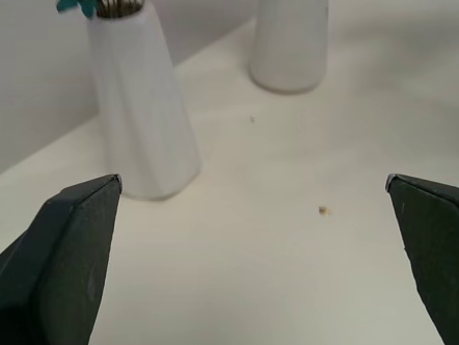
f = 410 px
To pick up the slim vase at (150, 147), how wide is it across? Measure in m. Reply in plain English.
About 0.060 m.
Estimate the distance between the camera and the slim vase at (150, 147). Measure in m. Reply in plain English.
I'd estimate 0.299 m.
